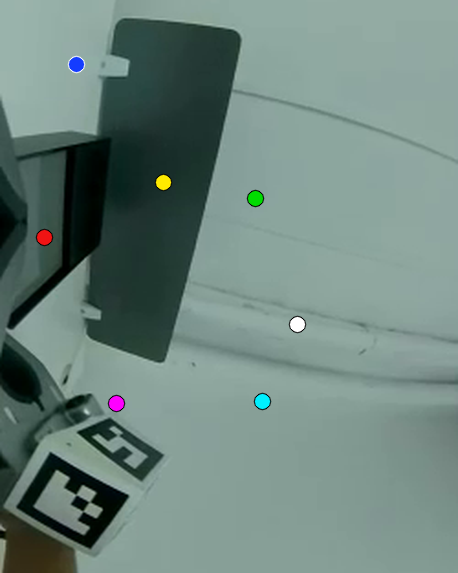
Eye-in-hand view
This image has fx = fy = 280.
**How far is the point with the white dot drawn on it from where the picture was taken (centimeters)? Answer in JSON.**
{"value_cm": 76.6}

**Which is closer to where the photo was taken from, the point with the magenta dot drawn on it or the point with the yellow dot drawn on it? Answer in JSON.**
{"value": "point with the yellow dot drawn on it"}

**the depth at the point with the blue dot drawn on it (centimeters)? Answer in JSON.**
{"value_cm": 29.5}

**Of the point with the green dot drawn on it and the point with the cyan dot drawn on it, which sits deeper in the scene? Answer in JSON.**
{"value": "point with the cyan dot drawn on it"}

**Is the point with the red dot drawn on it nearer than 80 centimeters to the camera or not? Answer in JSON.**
{"value": true}

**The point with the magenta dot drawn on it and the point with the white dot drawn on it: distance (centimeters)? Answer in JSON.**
{"value_cm": 61.0}

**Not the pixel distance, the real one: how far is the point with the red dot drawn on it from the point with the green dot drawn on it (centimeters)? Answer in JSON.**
{"value_cm": 48.2}

